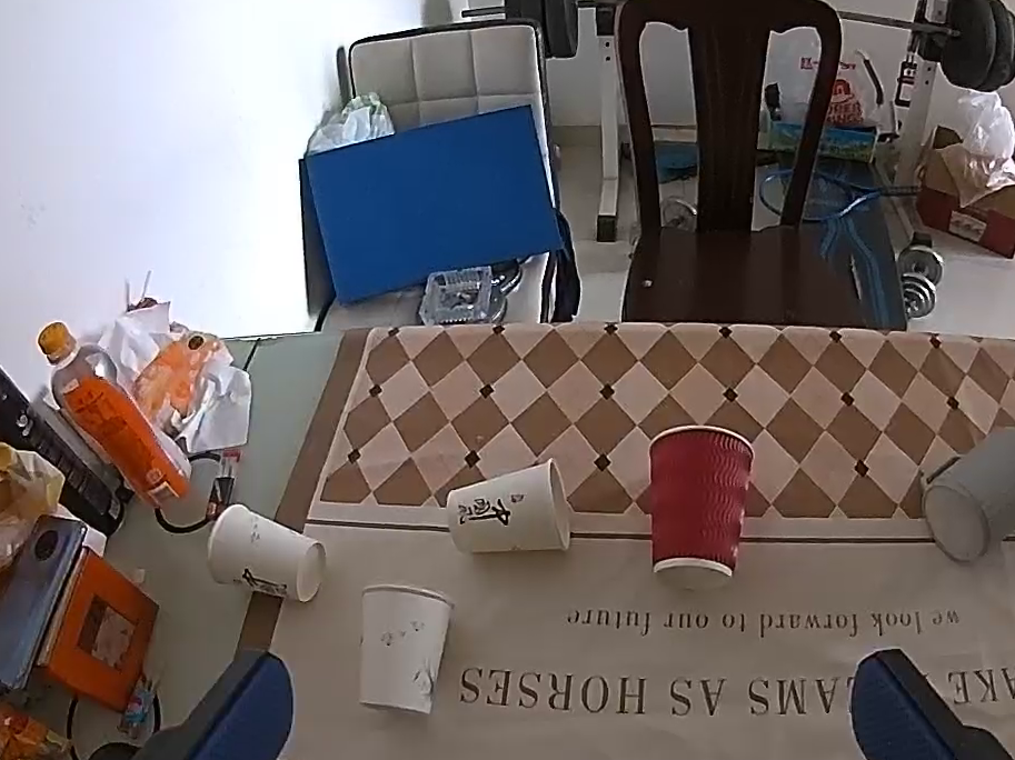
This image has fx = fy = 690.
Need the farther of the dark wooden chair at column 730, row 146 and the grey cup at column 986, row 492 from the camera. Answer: the dark wooden chair
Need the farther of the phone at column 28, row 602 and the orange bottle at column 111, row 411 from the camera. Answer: the orange bottle
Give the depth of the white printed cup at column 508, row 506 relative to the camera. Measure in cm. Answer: 52.9 cm
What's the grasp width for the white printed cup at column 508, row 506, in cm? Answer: 6.2 cm
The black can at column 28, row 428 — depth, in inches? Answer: 19.0 in
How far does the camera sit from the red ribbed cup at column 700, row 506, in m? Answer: 0.506 m
